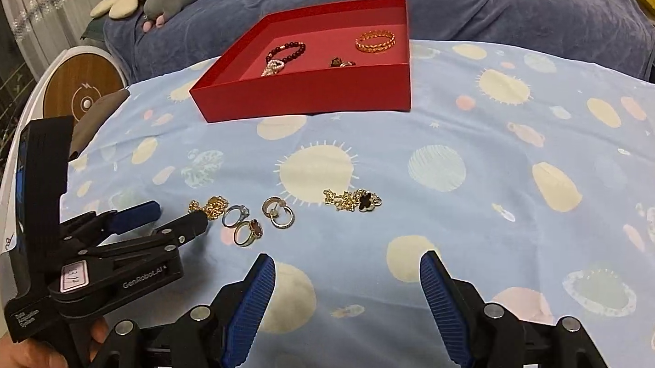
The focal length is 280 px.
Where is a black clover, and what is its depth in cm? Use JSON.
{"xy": [354, 200], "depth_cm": 20.5}
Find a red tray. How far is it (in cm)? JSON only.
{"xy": [308, 99], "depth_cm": 26.4}
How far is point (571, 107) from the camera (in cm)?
23.2
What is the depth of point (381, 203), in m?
0.200
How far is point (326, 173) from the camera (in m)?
0.225
